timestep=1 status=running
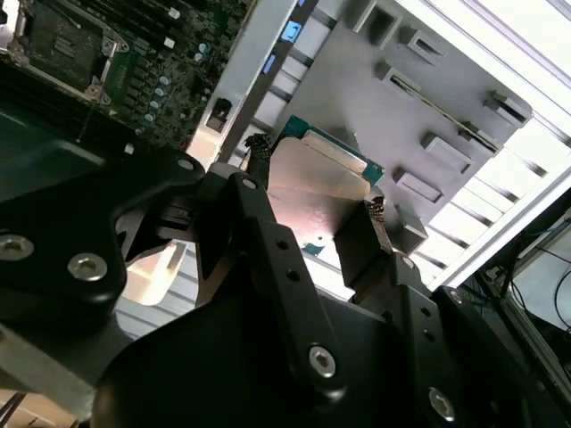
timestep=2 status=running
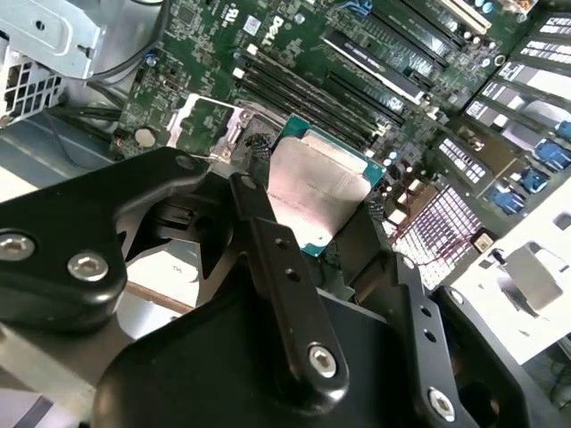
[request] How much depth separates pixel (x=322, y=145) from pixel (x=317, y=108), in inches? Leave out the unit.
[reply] 8.1
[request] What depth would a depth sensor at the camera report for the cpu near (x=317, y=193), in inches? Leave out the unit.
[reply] 5.7
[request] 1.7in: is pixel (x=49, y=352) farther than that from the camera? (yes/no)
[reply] Yes.
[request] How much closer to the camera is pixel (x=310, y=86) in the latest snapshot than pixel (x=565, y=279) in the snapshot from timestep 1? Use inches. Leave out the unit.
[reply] 41.7
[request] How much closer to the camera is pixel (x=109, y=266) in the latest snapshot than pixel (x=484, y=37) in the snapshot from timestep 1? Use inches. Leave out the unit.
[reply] 10.4
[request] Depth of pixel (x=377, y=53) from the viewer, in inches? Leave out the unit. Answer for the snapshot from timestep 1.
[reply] 13.1
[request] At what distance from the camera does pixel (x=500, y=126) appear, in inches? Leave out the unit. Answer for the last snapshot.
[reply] 11.4
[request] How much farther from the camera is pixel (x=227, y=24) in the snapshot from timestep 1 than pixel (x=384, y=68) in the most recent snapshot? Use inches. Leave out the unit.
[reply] 2.0
